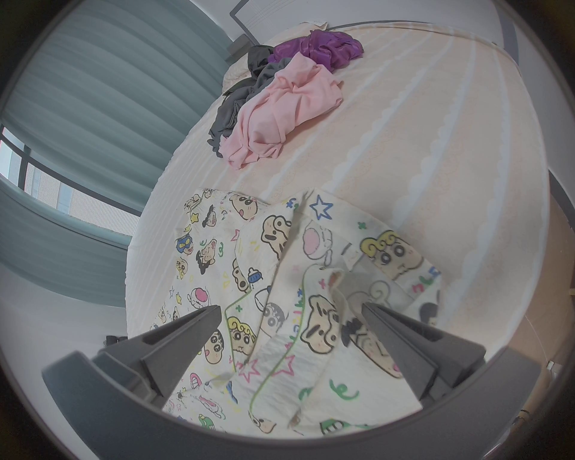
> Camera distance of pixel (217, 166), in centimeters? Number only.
33.4
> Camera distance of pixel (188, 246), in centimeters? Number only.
26.6
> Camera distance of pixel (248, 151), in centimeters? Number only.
24.8
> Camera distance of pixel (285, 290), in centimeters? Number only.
15.3
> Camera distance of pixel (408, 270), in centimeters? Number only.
9.5
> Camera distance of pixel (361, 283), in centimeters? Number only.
11.7
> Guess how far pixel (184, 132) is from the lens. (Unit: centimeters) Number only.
104.7
